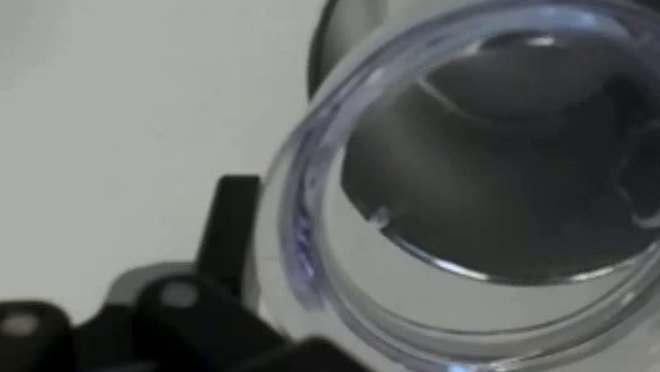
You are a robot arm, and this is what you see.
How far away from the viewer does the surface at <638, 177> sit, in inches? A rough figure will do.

It's roughly 6 in from the lens.

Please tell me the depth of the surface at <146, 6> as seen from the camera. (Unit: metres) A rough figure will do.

0.29 m.

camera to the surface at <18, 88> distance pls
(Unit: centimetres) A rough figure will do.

Looks like 31 cm.

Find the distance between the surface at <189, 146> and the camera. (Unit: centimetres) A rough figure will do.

I'd say 31 cm.

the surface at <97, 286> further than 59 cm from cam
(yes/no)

No

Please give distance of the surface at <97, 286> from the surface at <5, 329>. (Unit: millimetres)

~250 mm

